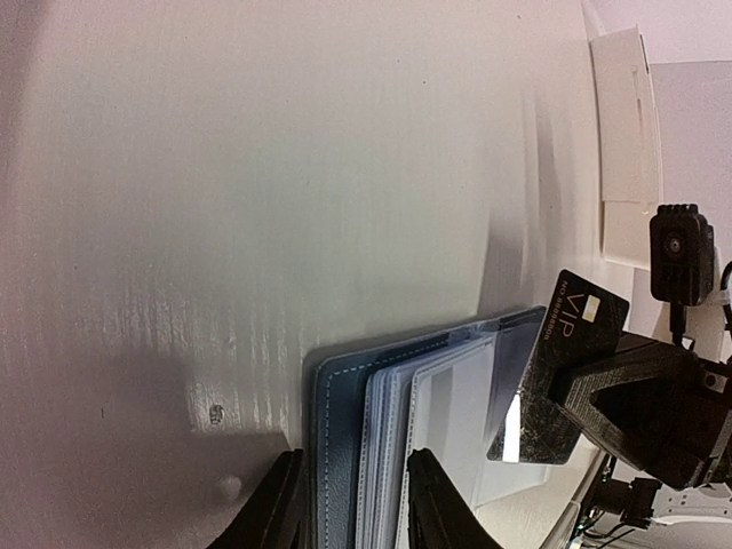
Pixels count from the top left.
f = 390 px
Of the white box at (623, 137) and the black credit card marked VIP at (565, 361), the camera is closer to the black credit card marked VIP.
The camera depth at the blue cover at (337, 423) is 10.1 cm.
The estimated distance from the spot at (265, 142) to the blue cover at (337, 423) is 7.5 cm.
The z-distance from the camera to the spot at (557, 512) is 37.9 cm.
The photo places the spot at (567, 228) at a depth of 24.2 cm.
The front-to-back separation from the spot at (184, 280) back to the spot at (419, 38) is 4.5 cm.
